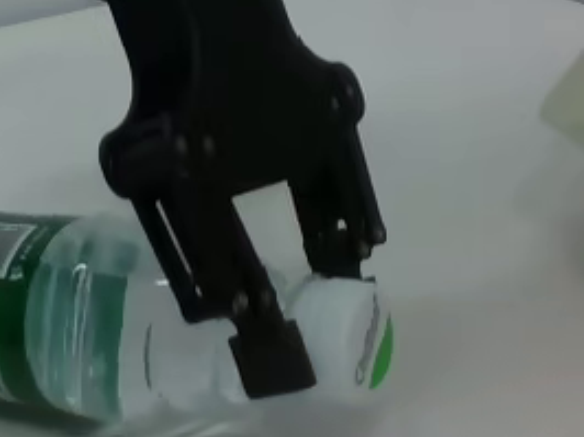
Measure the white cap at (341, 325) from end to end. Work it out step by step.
True span ≈ 3.2 cm
Opposite edges: (341, 279), (341, 400)
Span in the image = 400 - 279 = 121 px
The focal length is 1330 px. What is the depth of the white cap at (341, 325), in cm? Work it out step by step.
Distance from the camera = focal length * true span / span in the image = 1330 * 3.2 / 121 = 35.2 cm
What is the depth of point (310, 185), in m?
0.353
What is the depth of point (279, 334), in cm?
33.2
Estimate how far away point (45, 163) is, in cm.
63.8
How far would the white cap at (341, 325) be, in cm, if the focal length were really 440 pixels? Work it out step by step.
Distance from the camera = focal length * true span / span in the image = 440 * 3.2 / 121 = 11.6 cm
